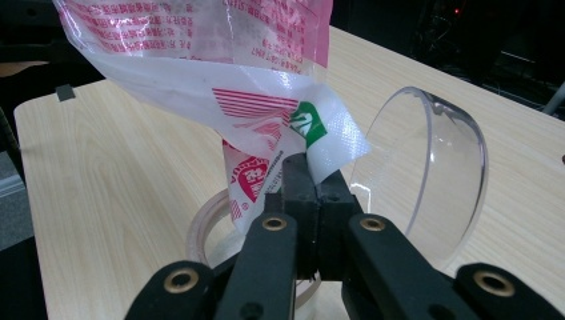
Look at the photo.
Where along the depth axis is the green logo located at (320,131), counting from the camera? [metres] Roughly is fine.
0.10m
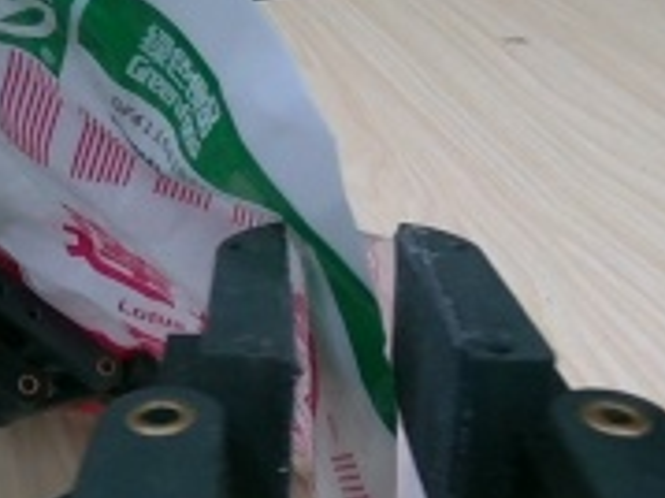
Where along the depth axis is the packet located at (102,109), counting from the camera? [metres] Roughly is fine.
0.11m
